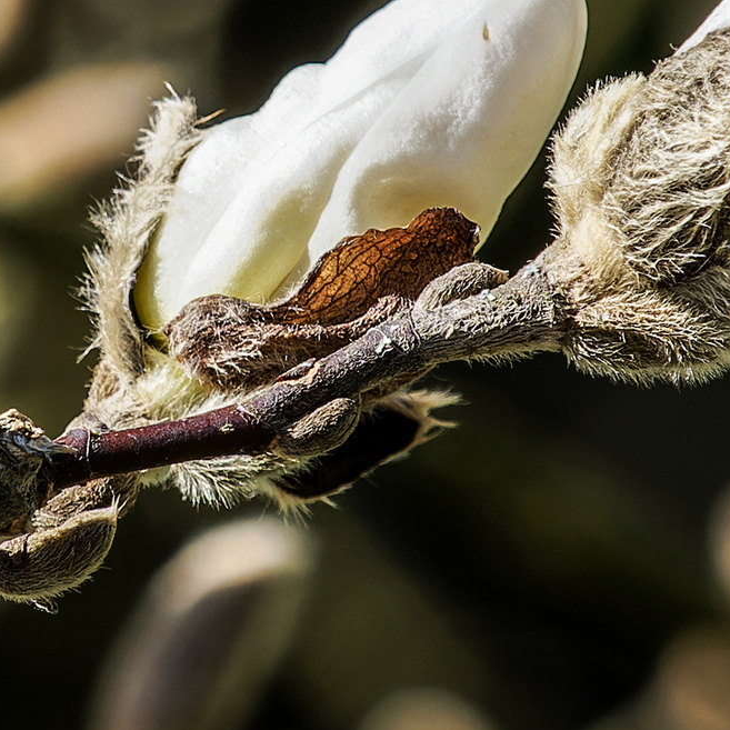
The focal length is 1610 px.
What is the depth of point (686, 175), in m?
0.10
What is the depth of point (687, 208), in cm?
9.9
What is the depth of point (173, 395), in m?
0.11
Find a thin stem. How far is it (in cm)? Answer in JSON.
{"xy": [330, 381], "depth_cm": 10.2}
